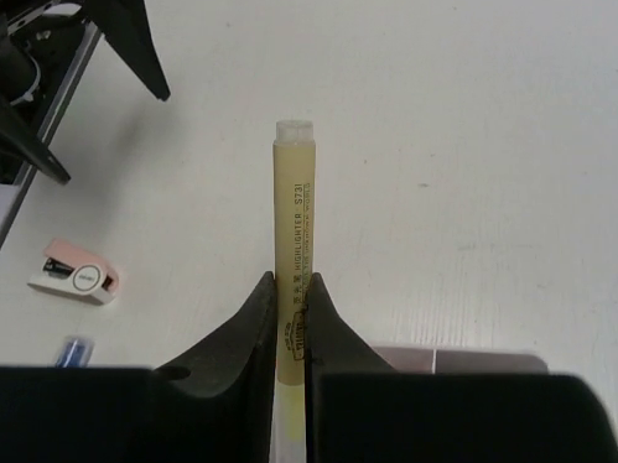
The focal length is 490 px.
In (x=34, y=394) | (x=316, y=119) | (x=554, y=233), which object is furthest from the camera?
(x=316, y=119)

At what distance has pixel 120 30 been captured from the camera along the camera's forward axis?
302 mm

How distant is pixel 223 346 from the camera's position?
0.297 feet

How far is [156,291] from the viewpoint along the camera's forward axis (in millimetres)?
384

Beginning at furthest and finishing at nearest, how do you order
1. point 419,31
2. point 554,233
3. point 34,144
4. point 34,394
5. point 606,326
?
1. point 419,31
2. point 554,233
3. point 606,326
4. point 34,144
5. point 34,394

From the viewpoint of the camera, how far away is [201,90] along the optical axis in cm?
46.6

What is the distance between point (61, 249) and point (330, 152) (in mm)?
233

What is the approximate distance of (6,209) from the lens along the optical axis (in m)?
0.426

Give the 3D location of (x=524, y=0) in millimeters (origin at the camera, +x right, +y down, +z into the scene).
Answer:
(217, -232, 480)

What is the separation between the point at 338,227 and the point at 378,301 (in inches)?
2.71

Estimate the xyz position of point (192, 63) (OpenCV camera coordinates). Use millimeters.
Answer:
(-116, -167, 482)

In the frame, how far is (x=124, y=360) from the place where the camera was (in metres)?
0.363

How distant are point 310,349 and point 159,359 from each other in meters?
0.303

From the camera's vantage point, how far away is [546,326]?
347 mm

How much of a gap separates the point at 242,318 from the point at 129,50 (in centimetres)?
26.6

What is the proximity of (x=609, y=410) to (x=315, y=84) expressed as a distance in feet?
1.158

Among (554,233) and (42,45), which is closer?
(554,233)

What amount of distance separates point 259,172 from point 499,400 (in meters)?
0.398

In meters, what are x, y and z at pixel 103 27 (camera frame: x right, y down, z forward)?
(-0.133, -0.132, 0.313)

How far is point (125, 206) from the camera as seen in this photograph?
419 millimetres

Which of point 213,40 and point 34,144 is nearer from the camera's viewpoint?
point 34,144

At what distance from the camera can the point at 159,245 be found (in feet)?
1.315

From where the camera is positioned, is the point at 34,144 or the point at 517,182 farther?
the point at 517,182
